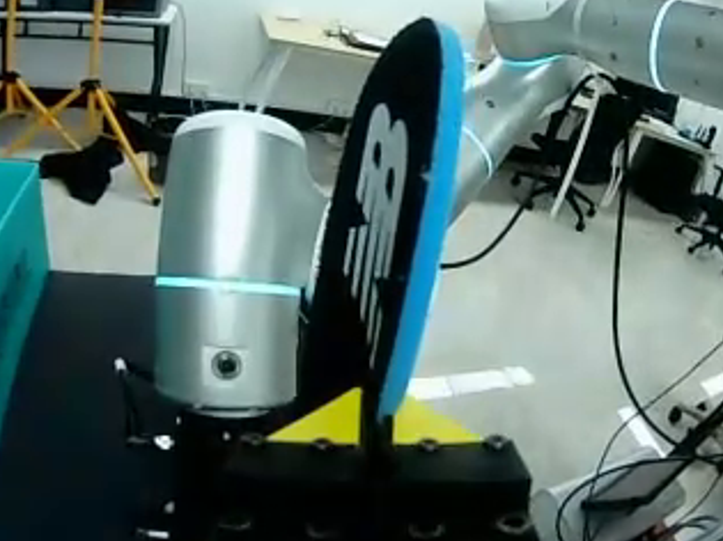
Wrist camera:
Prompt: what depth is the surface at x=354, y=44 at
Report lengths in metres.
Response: 2.44m

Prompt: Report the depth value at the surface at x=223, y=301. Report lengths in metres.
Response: 0.28m

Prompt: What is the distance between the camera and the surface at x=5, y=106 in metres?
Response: 2.00m

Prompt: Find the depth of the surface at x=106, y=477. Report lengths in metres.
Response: 0.39m

